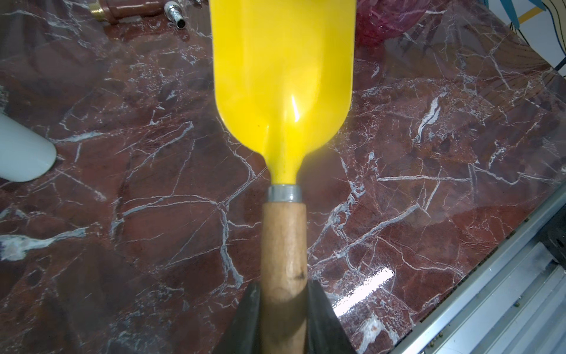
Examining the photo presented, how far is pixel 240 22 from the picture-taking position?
0.10 meters

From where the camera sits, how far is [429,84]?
34.4cm

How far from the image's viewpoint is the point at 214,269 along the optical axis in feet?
0.65

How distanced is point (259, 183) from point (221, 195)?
4.5 centimetres

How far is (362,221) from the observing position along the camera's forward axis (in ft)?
0.79

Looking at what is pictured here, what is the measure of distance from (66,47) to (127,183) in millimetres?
210

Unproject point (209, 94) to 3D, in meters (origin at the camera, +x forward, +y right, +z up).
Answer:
(0.271, -0.100, 0.104)

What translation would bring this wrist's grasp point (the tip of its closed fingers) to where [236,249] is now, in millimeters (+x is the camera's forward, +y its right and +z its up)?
(112, -48, -21)

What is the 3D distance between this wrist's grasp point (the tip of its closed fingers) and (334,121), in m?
0.08

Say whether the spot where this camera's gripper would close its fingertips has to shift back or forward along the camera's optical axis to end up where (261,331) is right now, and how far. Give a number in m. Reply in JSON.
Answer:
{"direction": "back", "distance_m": 0.018}

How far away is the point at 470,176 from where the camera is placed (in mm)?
288

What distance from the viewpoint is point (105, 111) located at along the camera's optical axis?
0.24m

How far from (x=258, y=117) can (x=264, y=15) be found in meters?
0.05

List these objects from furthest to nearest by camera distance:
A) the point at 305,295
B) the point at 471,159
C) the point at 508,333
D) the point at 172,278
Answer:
the point at 471,159 → the point at 508,333 → the point at 172,278 → the point at 305,295

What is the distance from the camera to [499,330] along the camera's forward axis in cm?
21.8

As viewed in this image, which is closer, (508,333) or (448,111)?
(508,333)

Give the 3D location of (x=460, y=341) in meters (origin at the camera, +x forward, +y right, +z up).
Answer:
(0.210, 0.189, -0.164)

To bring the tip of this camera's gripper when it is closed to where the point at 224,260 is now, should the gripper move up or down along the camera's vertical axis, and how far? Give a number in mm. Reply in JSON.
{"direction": "down", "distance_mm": 30}

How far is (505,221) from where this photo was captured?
270 millimetres

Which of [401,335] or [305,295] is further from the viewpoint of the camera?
[401,335]

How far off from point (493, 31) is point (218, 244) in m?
0.68

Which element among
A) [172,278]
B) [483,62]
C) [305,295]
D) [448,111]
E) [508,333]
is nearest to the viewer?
[305,295]

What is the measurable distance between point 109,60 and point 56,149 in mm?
129

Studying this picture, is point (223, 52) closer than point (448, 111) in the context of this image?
Yes

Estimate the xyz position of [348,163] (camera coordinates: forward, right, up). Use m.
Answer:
(0.265, 0.088, 0.016)

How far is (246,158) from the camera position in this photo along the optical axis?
9.65 inches

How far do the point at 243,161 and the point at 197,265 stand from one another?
11.6 cm
